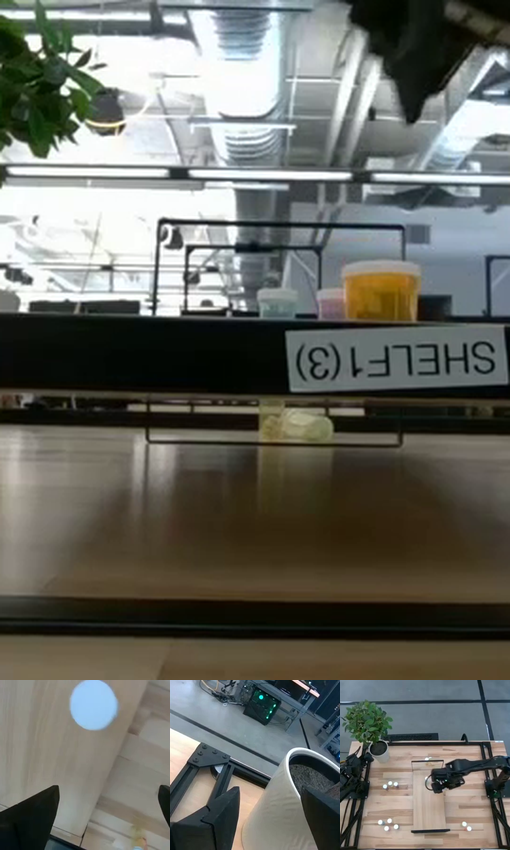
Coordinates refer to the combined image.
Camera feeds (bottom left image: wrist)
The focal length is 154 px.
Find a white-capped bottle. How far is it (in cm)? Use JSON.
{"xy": [93, 704], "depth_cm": 14.4}
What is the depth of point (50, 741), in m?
0.239
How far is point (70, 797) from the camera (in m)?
0.277
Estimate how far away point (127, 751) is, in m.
0.268
